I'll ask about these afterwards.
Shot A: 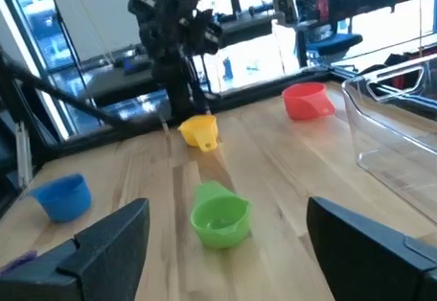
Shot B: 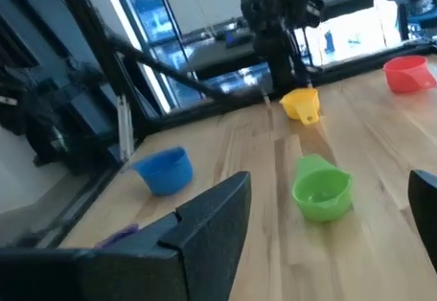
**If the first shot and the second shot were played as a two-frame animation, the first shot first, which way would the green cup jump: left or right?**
right

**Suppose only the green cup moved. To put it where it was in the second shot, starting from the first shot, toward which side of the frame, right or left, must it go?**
right

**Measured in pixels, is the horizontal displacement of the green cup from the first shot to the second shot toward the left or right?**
right

